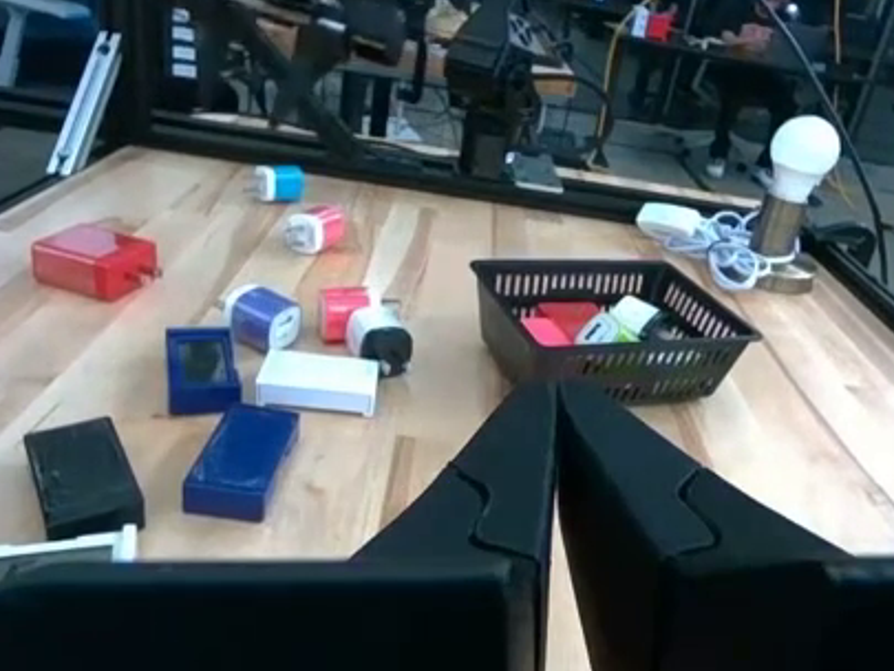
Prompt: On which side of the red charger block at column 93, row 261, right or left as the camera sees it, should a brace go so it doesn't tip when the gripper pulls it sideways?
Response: right

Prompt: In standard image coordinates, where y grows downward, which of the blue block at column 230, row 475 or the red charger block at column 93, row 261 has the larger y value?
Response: the blue block

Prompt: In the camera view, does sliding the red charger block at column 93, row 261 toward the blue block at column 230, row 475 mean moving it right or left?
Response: right

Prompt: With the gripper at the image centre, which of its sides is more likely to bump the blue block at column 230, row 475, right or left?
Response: left

